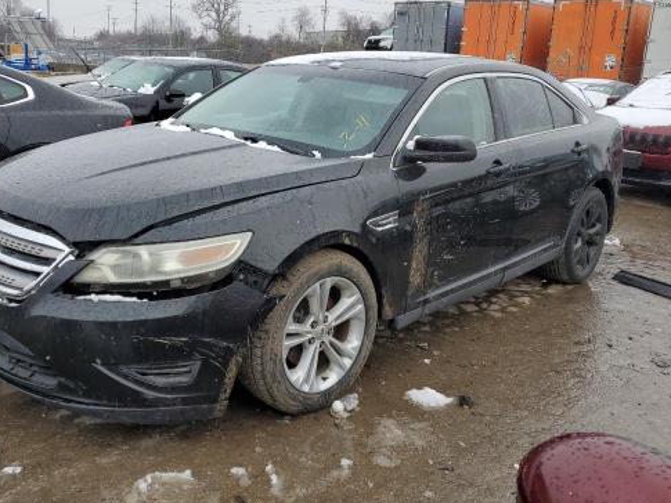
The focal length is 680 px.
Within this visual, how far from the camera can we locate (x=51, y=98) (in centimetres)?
532

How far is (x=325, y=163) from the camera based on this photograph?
312 centimetres

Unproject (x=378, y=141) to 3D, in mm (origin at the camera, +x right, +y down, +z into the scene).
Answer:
(213, -547, 3365)

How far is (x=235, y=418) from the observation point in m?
3.02

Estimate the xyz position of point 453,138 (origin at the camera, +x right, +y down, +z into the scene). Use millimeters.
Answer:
(568, -546, 3295)

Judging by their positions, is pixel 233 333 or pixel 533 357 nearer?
pixel 233 333

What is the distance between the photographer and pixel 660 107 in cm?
908

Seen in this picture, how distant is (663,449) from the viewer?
10.3 ft

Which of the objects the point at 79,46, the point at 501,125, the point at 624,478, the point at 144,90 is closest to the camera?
the point at 624,478

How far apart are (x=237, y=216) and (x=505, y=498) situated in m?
1.50

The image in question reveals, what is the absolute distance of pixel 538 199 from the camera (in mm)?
4350

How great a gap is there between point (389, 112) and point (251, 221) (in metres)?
1.20

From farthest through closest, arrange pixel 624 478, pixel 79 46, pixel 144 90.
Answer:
pixel 79 46 → pixel 144 90 → pixel 624 478

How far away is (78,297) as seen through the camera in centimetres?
247

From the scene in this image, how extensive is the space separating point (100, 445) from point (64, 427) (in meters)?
0.22

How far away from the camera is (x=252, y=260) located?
2648 mm

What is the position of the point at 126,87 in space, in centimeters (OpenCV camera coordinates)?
(-285, -224, 904)

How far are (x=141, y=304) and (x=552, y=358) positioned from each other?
251cm

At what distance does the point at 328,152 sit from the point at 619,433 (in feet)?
6.15

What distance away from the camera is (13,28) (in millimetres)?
24281

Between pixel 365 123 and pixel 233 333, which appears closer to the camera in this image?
pixel 233 333

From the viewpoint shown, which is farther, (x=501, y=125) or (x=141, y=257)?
(x=501, y=125)

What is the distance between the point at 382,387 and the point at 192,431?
100cm
